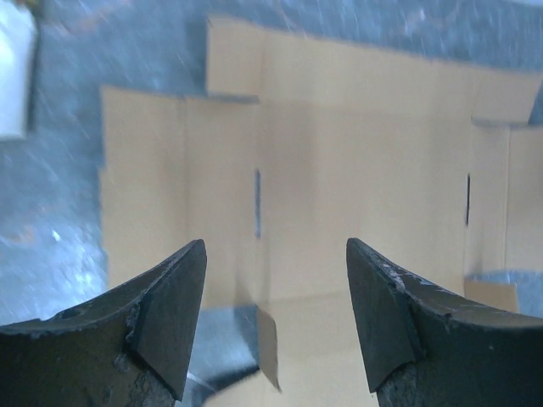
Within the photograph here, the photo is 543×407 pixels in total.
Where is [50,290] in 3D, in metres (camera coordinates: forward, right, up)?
(0.243, -0.168, -0.065)

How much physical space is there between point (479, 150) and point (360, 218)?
0.182 meters

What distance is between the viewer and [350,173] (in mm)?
327

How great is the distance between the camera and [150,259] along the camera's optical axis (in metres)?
0.266

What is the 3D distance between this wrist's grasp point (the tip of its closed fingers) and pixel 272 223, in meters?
0.152

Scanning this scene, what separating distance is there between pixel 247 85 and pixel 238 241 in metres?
0.136

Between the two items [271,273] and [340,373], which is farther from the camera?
[340,373]

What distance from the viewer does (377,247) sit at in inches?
13.51

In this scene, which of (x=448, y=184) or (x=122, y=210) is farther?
(x=448, y=184)

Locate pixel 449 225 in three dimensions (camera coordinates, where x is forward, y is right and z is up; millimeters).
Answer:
(376, 197, -25)

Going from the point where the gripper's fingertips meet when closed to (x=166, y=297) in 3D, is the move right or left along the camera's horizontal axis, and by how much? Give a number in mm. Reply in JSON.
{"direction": "left", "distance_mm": 30}

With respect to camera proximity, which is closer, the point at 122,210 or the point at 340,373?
the point at 122,210

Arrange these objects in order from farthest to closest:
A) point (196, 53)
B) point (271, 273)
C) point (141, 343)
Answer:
point (271, 273)
point (196, 53)
point (141, 343)

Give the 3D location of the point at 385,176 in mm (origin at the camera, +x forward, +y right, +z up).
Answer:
(342, 112, 27)

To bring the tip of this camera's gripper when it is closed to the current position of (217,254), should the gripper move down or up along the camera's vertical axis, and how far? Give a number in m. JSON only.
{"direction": "down", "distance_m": 0.025}

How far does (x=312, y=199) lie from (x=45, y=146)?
0.219m

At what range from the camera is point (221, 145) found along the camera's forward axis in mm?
281

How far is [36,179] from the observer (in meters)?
0.236

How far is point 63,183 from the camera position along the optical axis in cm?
24.2

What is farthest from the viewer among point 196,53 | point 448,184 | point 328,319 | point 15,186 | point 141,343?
point 448,184

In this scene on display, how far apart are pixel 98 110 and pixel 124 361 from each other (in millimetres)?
229

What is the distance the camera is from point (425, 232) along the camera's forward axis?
36.4 centimetres

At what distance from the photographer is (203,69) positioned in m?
0.272

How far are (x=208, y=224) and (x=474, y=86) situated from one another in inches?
13.34

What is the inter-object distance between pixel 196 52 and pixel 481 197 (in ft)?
1.160

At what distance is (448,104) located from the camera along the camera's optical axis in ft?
1.201

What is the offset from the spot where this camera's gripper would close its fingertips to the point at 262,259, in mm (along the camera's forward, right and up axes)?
(150, -10, -32)
